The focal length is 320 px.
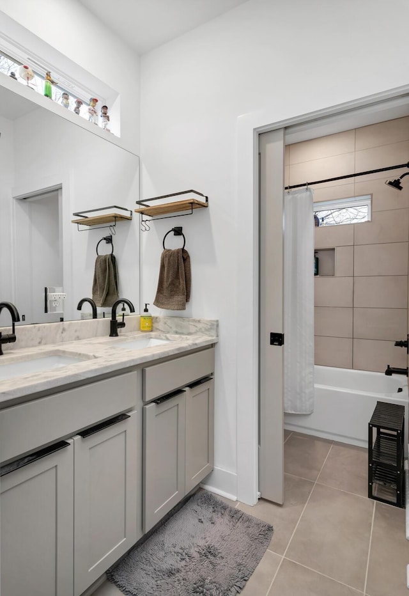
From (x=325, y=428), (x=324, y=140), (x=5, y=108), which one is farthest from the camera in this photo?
(x=324, y=140)

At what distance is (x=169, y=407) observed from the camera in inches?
60.5

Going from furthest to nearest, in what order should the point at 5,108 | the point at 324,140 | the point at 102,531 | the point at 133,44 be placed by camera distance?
the point at 324,140 → the point at 133,44 → the point at 5,108 → the point at 102,531

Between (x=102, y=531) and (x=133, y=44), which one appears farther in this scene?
(x=133, y=44)

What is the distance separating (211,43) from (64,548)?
2.52 m

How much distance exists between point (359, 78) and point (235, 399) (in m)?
1.72

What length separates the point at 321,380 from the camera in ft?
10.0

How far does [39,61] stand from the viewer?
171cm

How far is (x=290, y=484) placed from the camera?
198 cm

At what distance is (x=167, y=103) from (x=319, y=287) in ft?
6.73

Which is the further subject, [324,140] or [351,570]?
[324,140]

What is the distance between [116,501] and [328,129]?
315 cm

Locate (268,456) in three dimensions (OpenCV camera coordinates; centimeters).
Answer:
(36, 89, 181)

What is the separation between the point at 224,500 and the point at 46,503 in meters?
1.13

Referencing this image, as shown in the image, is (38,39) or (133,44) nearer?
(38,39)

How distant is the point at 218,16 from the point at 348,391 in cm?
265

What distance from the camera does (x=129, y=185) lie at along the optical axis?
2.19 metres

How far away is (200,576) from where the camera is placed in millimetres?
1320

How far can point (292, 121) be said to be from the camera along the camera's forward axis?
5.43 ft

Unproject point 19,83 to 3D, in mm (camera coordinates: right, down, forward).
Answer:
(-892, -1034, 1562)

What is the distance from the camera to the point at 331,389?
8.47 feet

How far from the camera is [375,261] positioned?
2855 millimetres

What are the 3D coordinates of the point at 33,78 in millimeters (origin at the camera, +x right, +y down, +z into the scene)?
(-874, -1119, 1656)
